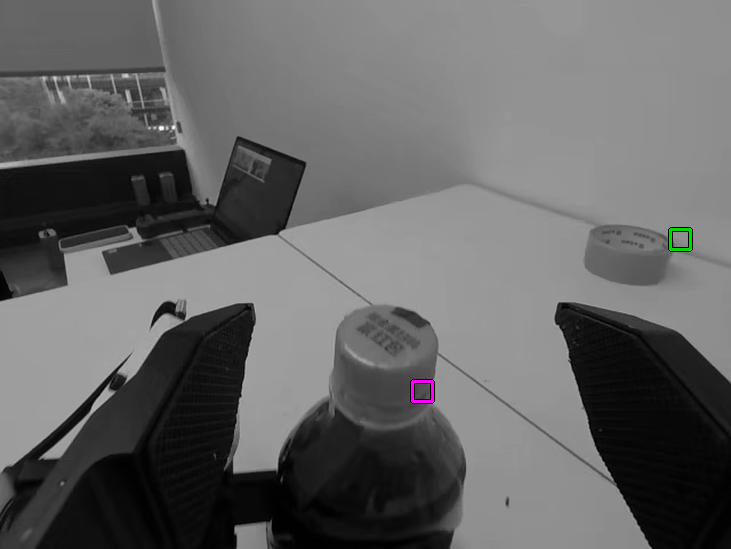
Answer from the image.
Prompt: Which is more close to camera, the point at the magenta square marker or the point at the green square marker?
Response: point at the magenta square marker

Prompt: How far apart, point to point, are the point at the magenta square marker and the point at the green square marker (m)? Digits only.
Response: 0.586

